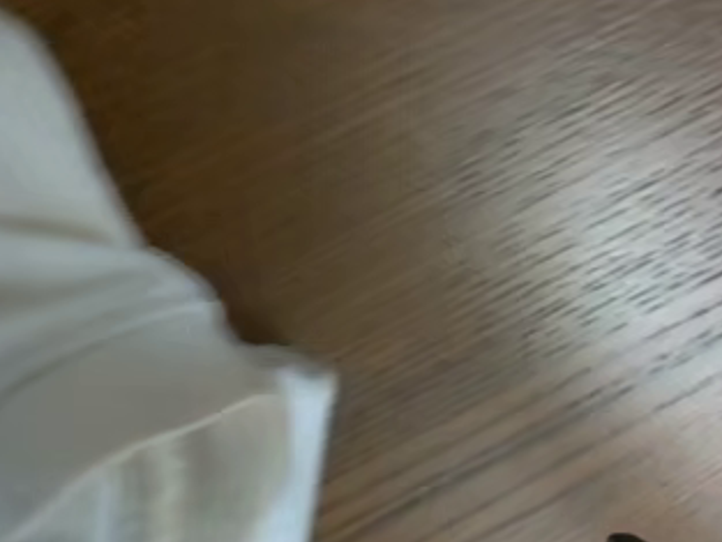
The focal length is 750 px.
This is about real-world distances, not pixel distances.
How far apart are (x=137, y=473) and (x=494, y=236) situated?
0.267 feet

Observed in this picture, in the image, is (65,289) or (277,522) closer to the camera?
(65,289)

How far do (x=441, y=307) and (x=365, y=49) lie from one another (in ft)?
0.172

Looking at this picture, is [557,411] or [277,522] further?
[557,411]

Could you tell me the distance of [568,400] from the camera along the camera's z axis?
0.561 feet

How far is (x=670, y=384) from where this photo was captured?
0.594 feet

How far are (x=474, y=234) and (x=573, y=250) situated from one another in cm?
2.4

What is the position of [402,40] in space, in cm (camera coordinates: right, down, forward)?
(0.7, -4.0, 13.2)

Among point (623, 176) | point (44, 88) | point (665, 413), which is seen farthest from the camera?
point (665, 413)

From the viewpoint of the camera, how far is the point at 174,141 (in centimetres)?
12.3

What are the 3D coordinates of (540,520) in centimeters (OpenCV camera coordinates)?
(4.3, 6.0, 18.0)

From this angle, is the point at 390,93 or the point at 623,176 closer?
the point at 390,93

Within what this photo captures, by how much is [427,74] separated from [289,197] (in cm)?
3.3

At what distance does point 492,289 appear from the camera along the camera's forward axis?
155mm

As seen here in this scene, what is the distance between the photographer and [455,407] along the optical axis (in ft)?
0.527

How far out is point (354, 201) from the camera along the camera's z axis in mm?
138

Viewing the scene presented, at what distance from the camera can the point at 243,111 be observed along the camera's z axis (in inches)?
4.94

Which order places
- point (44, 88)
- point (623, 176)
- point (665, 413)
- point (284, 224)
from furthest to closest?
point (665, 413), point (623, 176), point (284, 224), point (44, 88)

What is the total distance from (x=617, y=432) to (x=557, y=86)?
0.084 m

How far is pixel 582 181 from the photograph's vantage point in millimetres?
154

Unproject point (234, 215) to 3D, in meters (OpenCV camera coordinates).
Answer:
(-0.022, -0.010, 0.130)

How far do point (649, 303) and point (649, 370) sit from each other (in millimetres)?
17

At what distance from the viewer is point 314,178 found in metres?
0.133
